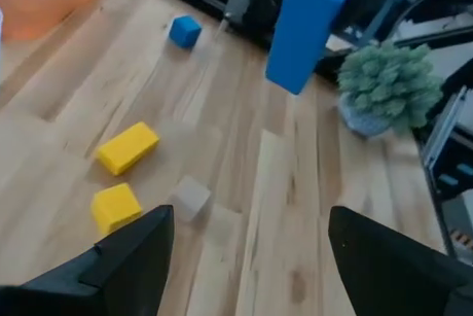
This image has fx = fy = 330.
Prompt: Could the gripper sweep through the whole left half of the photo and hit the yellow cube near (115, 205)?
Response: yes

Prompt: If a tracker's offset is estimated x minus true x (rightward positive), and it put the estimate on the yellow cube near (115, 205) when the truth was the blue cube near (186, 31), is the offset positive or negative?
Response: negative

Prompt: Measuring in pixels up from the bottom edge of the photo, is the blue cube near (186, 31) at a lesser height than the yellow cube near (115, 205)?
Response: no

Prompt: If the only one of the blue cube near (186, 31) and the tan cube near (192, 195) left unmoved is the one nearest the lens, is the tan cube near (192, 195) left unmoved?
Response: yes

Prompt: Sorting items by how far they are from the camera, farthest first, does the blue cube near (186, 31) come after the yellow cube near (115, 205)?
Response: no

